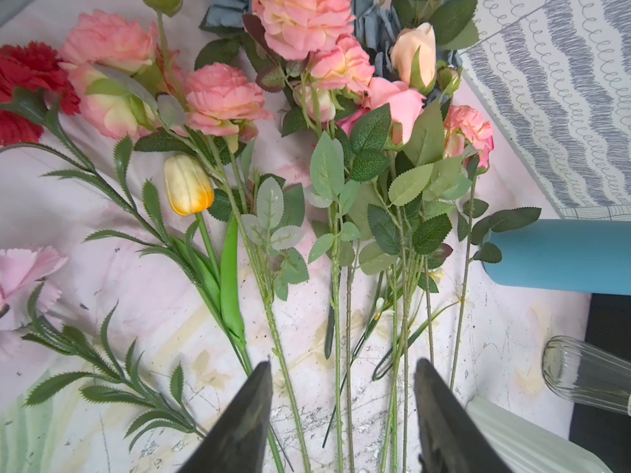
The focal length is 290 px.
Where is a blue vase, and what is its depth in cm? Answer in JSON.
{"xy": [620, 258], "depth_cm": 32.2}
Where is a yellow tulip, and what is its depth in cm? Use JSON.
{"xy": [189, 187], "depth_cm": 21.9}
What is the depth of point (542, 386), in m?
0.543
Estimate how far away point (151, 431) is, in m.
0.226
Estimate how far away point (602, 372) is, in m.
0.481
